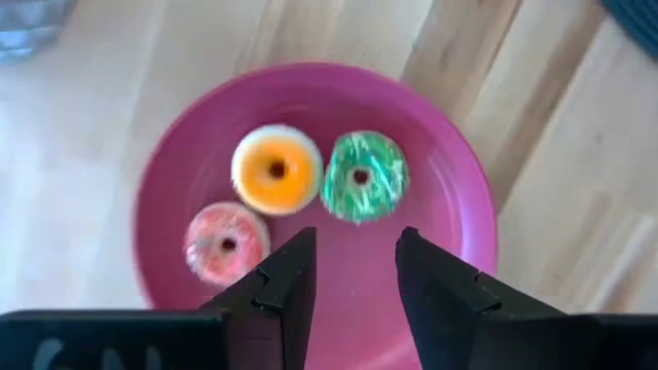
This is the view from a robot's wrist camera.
Input: Is the green donut seen at (366,178) narrow enough to fit between the fingers when they open to 10 centimeters?
1) No 2) Yes
Output: 2)
Input: Check this for me: is the orange donut seen at (278,159) wider than 9 centimeters?
1) Yes 2) No
Output: 2)
Input: Along the camera's axes, how far is it from the green donut seen at (366,178) to the orange donut seen at (278,159) in each of left/right, up/down and forward/back?
1) 4.8 centimeters to the left / 1.0 centimeters up / 0.0 centimeters back 2) 4.8 centimeters to the right / 1.0 centimeters up / 0.0 centimeters back
Output: 1)
